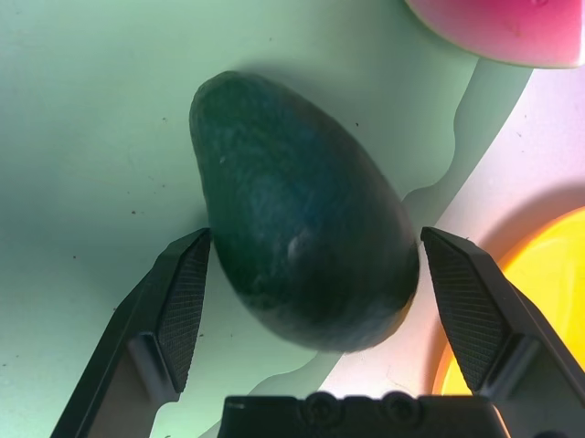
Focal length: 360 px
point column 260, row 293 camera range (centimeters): 10.8
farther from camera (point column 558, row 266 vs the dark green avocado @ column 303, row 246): point column 558, row 266
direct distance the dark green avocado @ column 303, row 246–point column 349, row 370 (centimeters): 10.3
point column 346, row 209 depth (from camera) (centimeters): 10.0
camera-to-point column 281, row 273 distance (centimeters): 10.2
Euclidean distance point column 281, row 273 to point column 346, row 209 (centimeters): 2.5
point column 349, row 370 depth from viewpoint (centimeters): 17.3
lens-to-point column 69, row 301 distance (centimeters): 13.2
